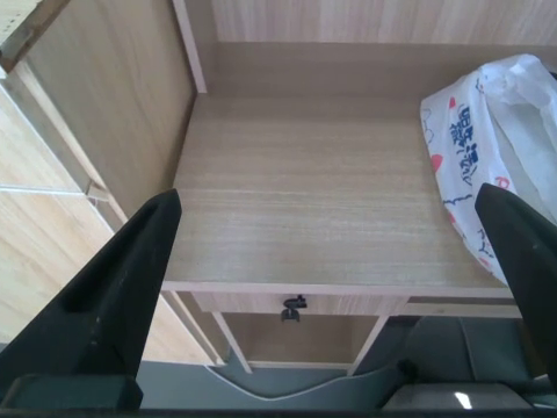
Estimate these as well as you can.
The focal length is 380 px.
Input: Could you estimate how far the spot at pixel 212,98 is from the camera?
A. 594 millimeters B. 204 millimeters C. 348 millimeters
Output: A
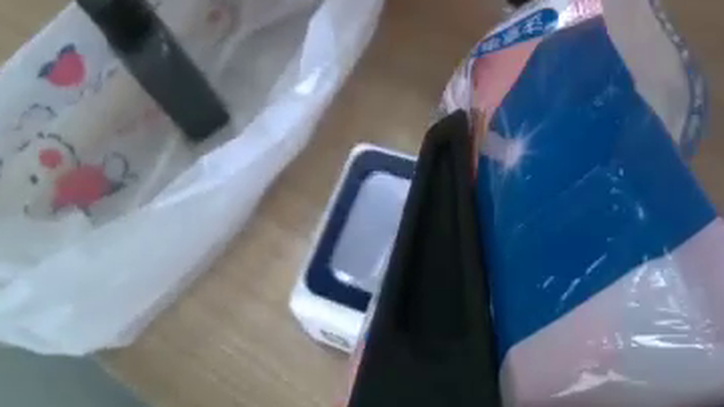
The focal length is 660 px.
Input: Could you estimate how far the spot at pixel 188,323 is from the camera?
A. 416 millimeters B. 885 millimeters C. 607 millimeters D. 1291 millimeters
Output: A
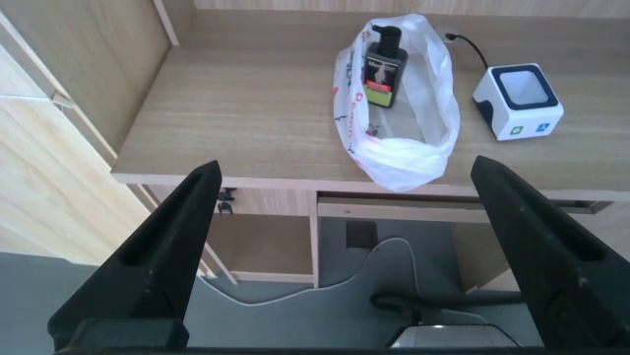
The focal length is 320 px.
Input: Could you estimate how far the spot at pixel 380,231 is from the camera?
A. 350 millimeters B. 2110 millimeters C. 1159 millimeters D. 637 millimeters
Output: C
